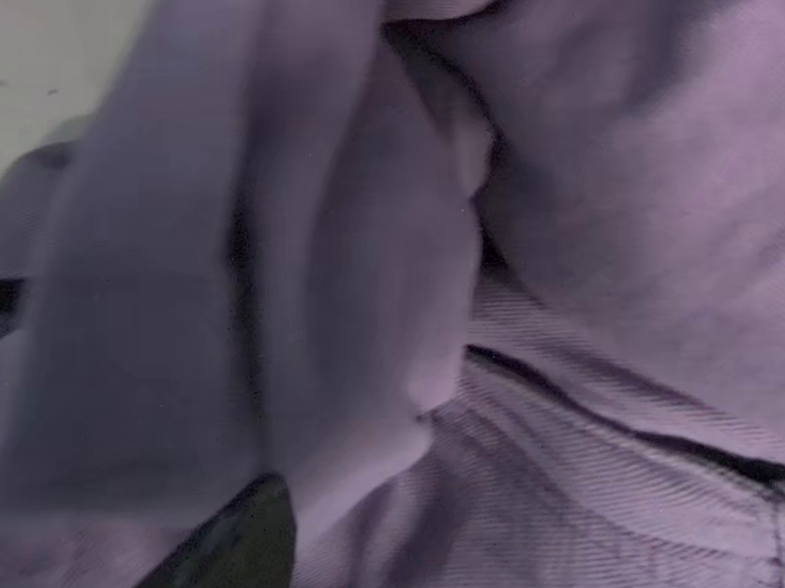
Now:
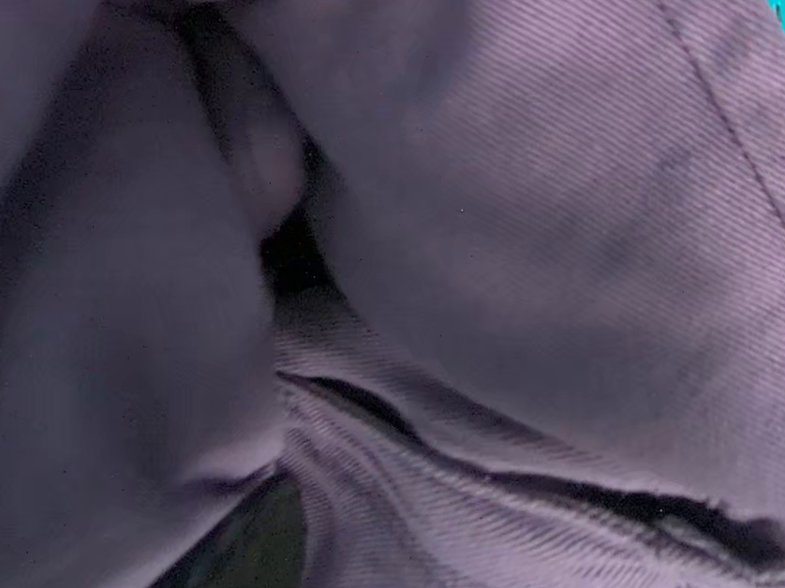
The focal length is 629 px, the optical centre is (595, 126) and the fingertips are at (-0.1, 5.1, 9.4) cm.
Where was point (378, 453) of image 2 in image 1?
[524, 411]
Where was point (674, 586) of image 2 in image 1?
[777, 545]
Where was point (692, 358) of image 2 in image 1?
out of view
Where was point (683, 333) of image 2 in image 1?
out of view
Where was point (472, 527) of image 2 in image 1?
[617, 473]
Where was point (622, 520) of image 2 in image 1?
[744, 478]
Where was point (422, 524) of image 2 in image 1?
[567, 471]
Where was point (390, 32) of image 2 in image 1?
[602, 61]
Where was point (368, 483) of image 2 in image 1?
[497, 444]
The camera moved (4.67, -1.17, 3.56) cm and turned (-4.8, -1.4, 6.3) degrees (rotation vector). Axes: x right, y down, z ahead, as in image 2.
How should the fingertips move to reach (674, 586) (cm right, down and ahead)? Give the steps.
Same point in image 1: (777, 545)
Lens distortion: small
Without the rotation = (777, 545) rotated by (4.8, 1.4, -6.3) degrees = (825, 454)
Parallax in x = 825 - 674 = 151 px
Pixels from centre = 825 - 595 = 230 px
Depth = (focal length * move right - pixels from centre * move ahead) / parallax = (629 * 4.67 - 230 * 3.56) / 151 = (2937.43 - 818.8) / 151 = 2118.63 / 151 = 14.0 cm
Right of the camera ≈ 1.8 cm
Down from the camera ≈ 9.5 cm
Offset = (right, down, depth) - fingertips = (1.8, 9.5, 14.0) - (-0.1, 5.1, 9.4) = (1.9, 4.4, 4.6) cm
Between the fingers? no
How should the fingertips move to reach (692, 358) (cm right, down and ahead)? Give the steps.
Same point in image 1: out of view, so can't triangulate
Depth ≈ 11.7 cm
Right of the camera ≈ 1.8 cm
Down from the camera ≈ 4.0 cm
Offset = (right, down, depth) - fingertips = (1.8, 4.0, 11.7) - (-0.1, 5.1, 9.4) = (1.9, -1.1, 2.3) cm
Between the fingers? no
